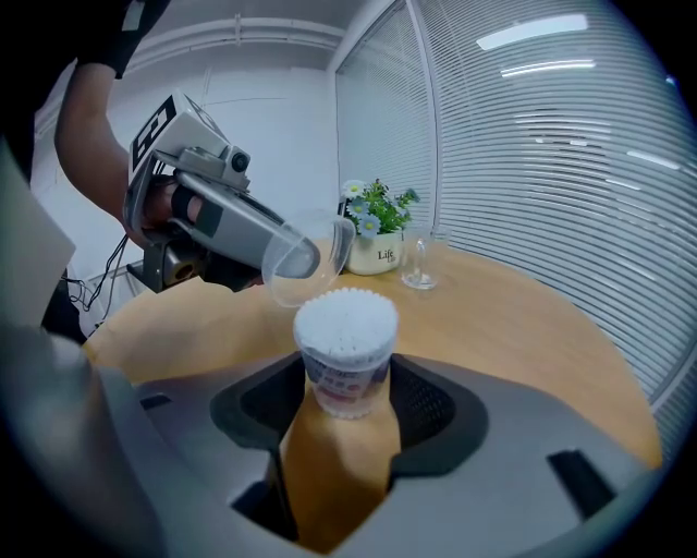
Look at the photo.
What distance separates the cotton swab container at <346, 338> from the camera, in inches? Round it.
The distance between the lens and the cotton swab container at <346, 338> is 3 inches.
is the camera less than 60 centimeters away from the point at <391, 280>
yes
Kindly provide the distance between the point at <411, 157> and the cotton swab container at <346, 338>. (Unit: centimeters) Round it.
A straight line from the point at <411, 157> to the cotton swab container at <346, 338> would be 96 centimeters long.
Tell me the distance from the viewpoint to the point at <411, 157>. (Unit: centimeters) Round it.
The z-distance from the camera to the point at <411, 157> is 72 centimeters.
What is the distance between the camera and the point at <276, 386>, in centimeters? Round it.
The camera sees the point at <276, 386> at a depth of 6 centimeters.
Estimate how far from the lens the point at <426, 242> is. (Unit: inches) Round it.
The point at <426, 242> sits 9 inches from the camera.
